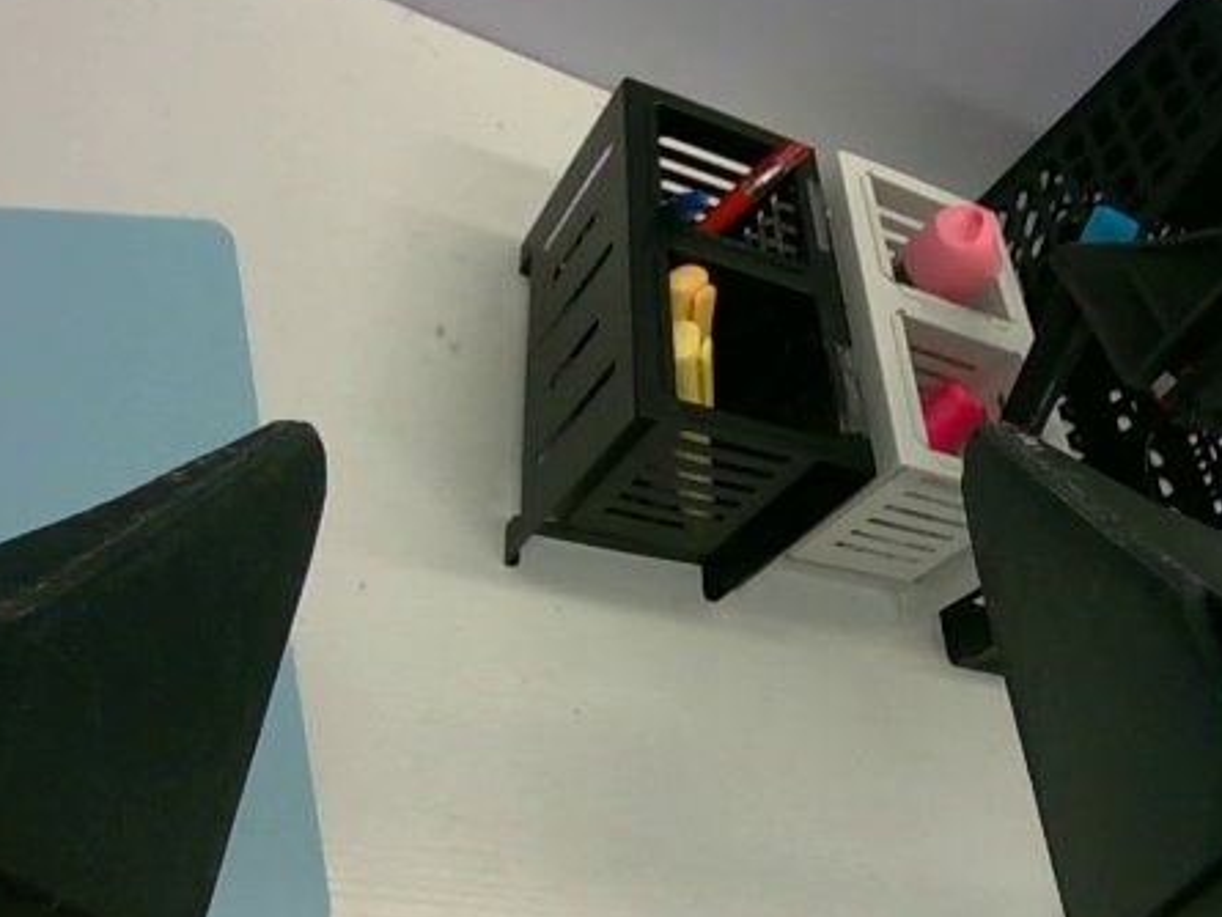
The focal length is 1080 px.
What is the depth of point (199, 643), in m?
0.113
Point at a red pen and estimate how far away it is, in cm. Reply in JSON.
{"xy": [794, 152], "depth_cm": 50.9}
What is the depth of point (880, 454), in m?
0.442
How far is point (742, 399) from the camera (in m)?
0.493
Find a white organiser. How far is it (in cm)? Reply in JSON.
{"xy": [899, 536], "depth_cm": 50.0}
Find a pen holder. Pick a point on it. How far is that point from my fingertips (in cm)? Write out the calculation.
Where the fingertips would meet: pixel (640, 443), depth: about 14.9 cm
Pen holder: pixel (649, 473), depth: about 42.8 cm
Ahead = object depth - fingertip depth = 42.8 - 14.9 = 27.9 cm
Right of the fingertips: about -0.8 cm
Down from the fingertips: about 4.3 cm
Straight-line distance = sqrt(ahead^2 + right^2 + down^2) = sqrt(27.9^2 + (-0.8)^2 + 4.3^2) = 28.2 cm
